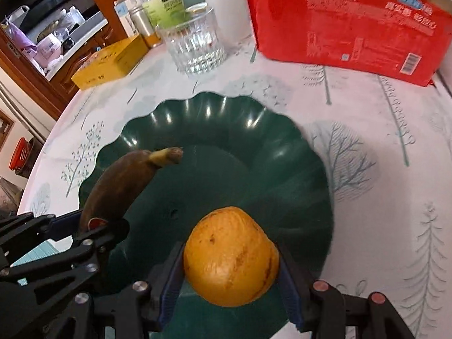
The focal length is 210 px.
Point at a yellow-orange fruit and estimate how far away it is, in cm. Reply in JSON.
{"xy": [231, 262], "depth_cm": 8.6}
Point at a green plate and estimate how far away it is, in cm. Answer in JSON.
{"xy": [248, 157], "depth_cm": 17.7}
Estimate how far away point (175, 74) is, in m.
0.27
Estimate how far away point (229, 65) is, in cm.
25.2
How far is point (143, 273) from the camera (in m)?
0.16
